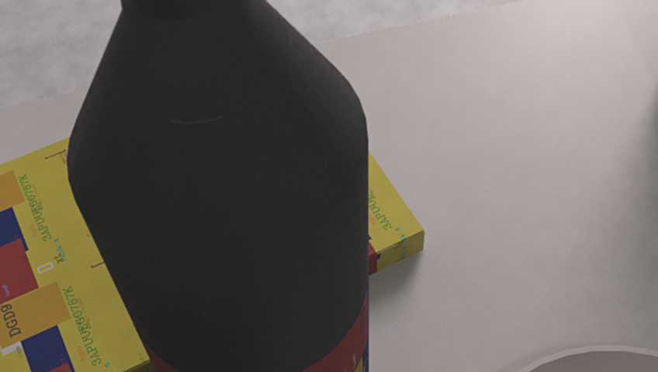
> What is the depth value of the point at (26,351)?
46.1 centimetres
> What is the depth value of the point at (5,353)?
46.1 centimetres
> What is the depth value of the point at (322,115)?
24.2 centimetres
> What is the depth value of the point at (32,308)?
47.5 centimetres
> What is the depth value of the point at (62,191)?
51.8 centimetres
> What is the depth value of the point at (368,63)?
59.3 centimetres
> Compute the depth of the point at (43,306) in camera coordinates.
47.6 centimetres
